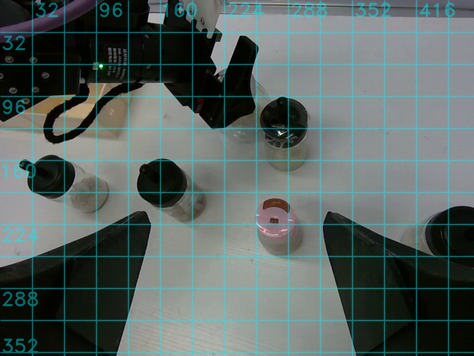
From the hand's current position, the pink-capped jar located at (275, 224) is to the right.
